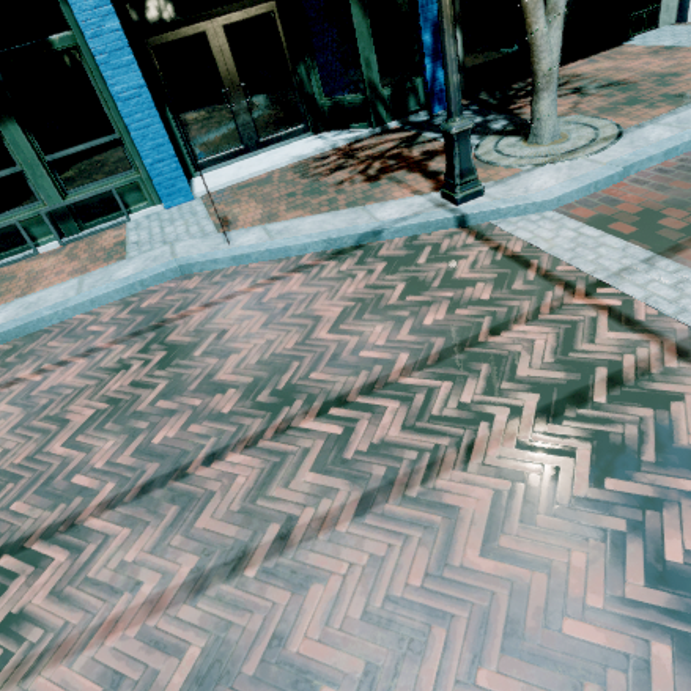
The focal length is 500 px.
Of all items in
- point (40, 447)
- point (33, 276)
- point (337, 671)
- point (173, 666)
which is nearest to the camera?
point (337, 671)

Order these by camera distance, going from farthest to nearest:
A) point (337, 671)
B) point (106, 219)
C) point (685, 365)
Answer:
point (106, 219)
point (685, 365)
point (337, 671)

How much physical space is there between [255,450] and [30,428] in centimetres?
237

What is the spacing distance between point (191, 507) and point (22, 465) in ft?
5.97

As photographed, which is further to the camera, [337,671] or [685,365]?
[685,365]

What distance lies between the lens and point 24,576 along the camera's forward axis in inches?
130

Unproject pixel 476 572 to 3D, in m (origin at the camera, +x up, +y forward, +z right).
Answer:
(-1.19, 2.65, 0.69)

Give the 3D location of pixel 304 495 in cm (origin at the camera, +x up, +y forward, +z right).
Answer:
(-98, 330, -27)

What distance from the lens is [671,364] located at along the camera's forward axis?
3449 mm

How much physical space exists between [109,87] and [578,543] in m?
8.04

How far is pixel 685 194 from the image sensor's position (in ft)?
16.9

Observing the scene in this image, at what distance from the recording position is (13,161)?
7.49 m

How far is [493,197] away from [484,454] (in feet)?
11.9

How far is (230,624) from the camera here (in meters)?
2.73

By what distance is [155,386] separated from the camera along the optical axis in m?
4.66

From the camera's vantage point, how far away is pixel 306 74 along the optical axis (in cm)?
903

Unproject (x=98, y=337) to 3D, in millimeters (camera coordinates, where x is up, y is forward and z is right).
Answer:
(92, 5663, -2781)

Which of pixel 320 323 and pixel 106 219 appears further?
pixel 106 219

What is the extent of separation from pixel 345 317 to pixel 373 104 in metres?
5.62

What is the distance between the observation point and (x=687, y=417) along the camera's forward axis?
3091 mm

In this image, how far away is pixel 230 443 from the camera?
3840mm

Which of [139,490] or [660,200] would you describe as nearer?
[139,490]

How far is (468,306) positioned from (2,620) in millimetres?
4058
